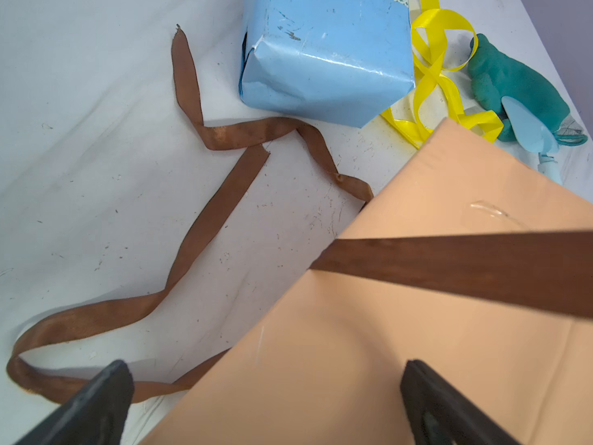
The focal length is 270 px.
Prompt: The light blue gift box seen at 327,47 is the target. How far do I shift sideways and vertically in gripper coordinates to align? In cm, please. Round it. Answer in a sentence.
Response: To center the light blue gift box seen at 327,47 on the tool axis, the gripper moves 4 centimeters right and 10 centimeters up.

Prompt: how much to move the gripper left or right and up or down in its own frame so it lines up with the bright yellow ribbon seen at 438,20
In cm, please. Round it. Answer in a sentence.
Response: In the gripper's own frame, pointing the fingers straight at the bright yellow ribbon seen at 438,20 calls for a shift of 21 centimeters right and 14 centimeters up.

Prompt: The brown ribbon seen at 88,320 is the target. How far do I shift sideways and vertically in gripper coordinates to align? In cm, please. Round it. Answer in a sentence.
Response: In the tool frame, pointing the fingers straight at the brown ribbon seen at 88,320 calls for a shift of 13 centimeters left and 6 centimeters down.

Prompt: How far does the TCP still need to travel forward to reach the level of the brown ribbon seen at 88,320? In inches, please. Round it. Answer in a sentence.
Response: In the pointing direction, the distance still to close between the jaws and the brown ribbon seen at 88,320 is 3 inches.

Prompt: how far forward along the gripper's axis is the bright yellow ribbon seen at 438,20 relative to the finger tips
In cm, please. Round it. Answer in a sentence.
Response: The fingertips would draw even with the bright yellow ribbon seen at 438,20 after a forward move of 34 centimeters.

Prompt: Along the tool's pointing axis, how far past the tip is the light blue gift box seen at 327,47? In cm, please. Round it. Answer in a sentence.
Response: The fingertips would draw even with the light blue gift box seen at 327,47 after a forward move of 17 centimeters.

